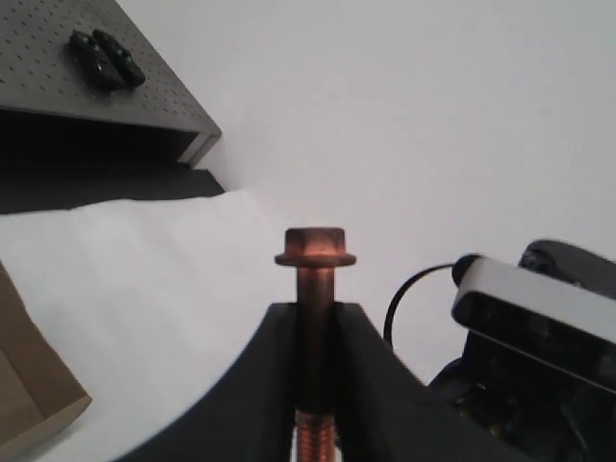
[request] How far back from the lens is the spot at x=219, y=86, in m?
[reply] 0.828 m
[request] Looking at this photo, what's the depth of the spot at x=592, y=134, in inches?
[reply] 24.4 in
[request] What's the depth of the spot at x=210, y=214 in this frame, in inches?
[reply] 28.9 in
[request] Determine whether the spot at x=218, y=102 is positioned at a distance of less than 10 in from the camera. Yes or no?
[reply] no
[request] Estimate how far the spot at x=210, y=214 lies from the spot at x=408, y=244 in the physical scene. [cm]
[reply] 30.8 cm
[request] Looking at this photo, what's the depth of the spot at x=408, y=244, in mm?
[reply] 724 mm
